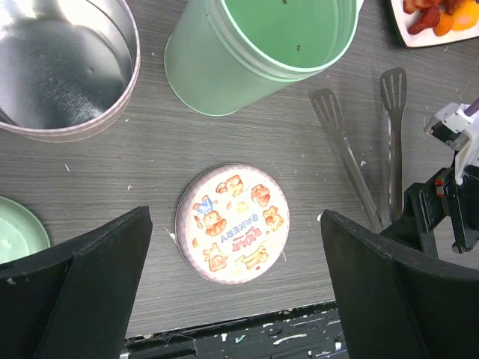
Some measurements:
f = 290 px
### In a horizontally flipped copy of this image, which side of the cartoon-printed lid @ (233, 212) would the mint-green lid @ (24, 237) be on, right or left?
right

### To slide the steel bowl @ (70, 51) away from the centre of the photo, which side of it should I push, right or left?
right

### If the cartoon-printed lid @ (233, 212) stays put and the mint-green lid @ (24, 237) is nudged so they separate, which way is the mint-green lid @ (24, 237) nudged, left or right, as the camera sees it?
left

